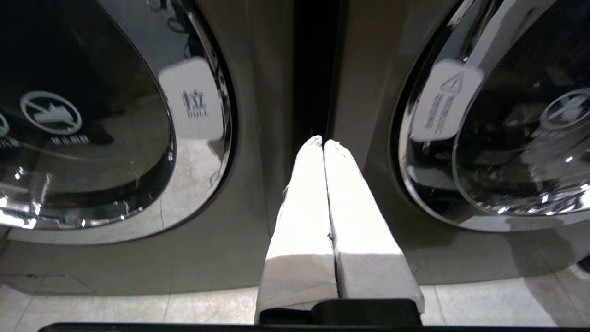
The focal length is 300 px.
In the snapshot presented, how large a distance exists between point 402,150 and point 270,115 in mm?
166

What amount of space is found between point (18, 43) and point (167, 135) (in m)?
0.15

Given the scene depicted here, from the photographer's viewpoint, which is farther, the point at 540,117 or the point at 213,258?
the point at 213,258

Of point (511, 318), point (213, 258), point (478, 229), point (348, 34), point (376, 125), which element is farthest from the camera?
point (511, 318)

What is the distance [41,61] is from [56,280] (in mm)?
589

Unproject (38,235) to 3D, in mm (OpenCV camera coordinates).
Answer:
(-408, 105, 472)

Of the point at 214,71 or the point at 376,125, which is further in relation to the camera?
the point at 376,125

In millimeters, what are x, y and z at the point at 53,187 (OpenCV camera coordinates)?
(-341, 27, 419)

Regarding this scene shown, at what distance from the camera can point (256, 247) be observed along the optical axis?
1.930ft

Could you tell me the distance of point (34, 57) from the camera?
0.28 m

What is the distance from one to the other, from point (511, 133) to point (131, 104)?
44.9cm

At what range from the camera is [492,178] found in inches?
17.08

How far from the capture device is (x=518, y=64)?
0.29m

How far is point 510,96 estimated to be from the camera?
32.3cm

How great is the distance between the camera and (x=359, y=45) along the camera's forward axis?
0.29 meters

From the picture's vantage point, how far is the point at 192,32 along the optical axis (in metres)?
0.26

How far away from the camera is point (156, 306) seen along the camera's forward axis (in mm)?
742

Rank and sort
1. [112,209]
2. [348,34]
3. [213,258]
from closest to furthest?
[348,34]
[112,209]
[213,258]

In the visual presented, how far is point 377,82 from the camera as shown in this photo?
30.9 centimetres

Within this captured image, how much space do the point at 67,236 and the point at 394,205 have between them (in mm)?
520

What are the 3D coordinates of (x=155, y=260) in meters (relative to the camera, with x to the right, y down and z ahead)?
(-0.280, 0.183, 0.597)

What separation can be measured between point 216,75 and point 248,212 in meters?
0.25

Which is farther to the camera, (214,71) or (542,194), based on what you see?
(542,194)
